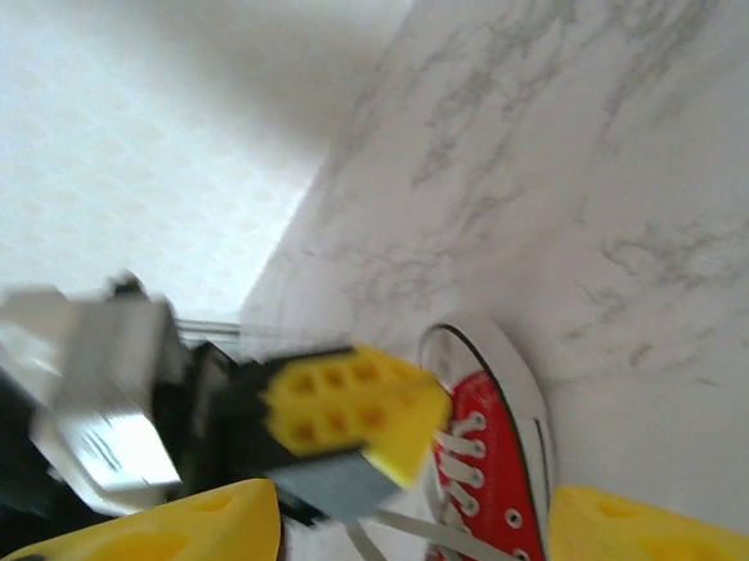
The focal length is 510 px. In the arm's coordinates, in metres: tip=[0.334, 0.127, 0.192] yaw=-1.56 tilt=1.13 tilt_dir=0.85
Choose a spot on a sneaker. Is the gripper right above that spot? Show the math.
Sneaker: at (501, 494)
Where the gripper would land: right of the picture
Gap right in the picture ≈ -0.130 m
Gap up in the picture ≈ -0.021 m
Picture right, in the arm's axes = (cos(yaw), sin(yaw)) = (cos(-1.56), sin(-1.56)) = (0.011, -1.000)
Picture up, in the arm's axes = (-sin(yaw), cos(yaw)) = (1.000, 0.011)
Move = gap right × picture right + gap up × picture up = -0.130 × (0.011, -1.000) + (-0.021) × (1.000, 0.011) = (-0.022, 0.130) m
New position = tip + move = (0.334, 0.127) + (-0.022, 0.130) = (0.312, 0.257) m
Length of the move = √((-0.022)² + 0.130²) = 0.132 m
Lined up (within 0.02 m)? 0.132 ≥ 0.02, so no
